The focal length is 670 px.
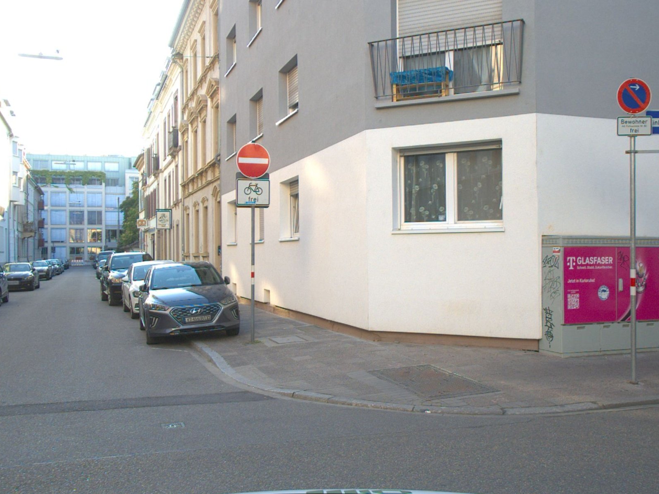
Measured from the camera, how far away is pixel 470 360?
9402 mm

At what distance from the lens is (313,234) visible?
13.9m

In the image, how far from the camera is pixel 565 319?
9491 millimetres

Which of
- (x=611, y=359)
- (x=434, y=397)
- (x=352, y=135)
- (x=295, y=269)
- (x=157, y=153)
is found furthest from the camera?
(x=157, y=153)

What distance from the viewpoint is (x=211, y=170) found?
25694 mm

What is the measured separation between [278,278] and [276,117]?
3811 millimetres

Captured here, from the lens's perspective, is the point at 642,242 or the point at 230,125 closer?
the point at 642,242

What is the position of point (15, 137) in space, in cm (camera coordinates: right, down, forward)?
(-3059, -1018, 6434)

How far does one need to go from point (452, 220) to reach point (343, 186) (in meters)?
2.30

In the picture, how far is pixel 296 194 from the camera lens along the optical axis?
16165 mm

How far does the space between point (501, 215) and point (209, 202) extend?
17786mm

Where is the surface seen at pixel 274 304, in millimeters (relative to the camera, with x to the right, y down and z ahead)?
(-1383, 1377, 16858)

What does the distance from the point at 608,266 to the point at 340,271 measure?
15.4 ft

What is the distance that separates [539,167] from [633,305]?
2395 mm

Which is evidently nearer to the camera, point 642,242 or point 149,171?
point 642,242

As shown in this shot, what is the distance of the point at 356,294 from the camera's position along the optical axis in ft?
38.3

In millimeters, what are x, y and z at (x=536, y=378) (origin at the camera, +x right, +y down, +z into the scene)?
(2544, 1549, 8206)

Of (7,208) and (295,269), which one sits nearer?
(295,269)

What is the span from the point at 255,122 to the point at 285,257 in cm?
498

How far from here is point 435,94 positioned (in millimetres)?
11064

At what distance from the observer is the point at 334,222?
41.5ft

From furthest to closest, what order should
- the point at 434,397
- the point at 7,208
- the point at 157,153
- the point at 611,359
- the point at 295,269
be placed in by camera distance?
the point at 7,208, the point at 157,153, the point at 295,269, the point at 611,359, the point at 434,397

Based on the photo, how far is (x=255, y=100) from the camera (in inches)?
745
